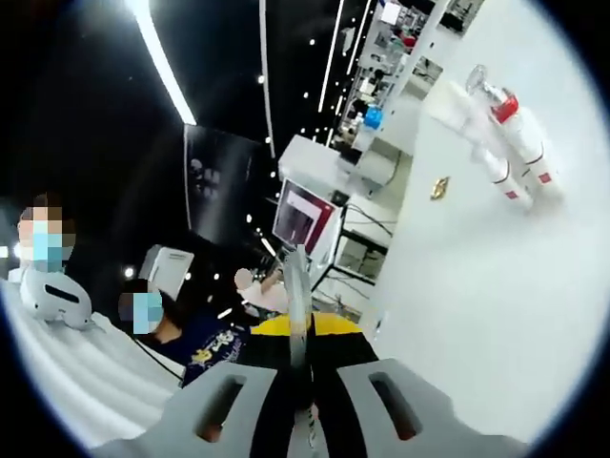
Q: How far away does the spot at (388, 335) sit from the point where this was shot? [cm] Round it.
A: about 37 cm
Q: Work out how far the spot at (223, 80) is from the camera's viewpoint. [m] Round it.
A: about 2.03 m
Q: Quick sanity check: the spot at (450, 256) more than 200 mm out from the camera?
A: yep
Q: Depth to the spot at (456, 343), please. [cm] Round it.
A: about 19 cm
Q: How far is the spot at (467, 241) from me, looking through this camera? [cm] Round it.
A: about 26 cm
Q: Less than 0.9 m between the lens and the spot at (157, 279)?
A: nope
